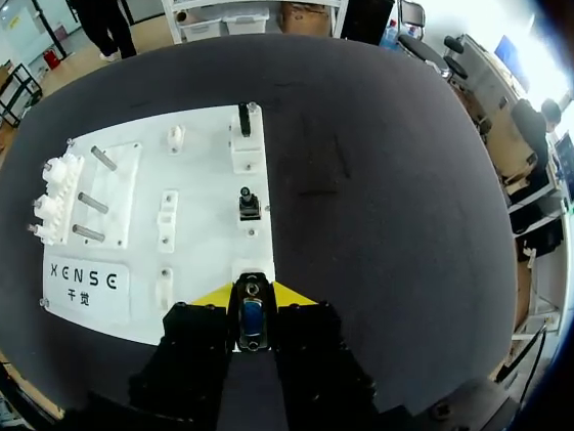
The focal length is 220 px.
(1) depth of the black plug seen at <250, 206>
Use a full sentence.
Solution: Along the camera's viewing axis, the black plug seen at <250, 206> is 16.4cm out.
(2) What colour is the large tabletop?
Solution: The tabletop is dark grey.
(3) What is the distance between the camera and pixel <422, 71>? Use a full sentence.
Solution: Pixel <422, 71> sits 33.0cm from the camera.
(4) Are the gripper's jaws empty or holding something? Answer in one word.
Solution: Holding
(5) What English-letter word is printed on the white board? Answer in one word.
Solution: XENSE
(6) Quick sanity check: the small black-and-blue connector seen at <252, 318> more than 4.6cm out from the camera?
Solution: yes
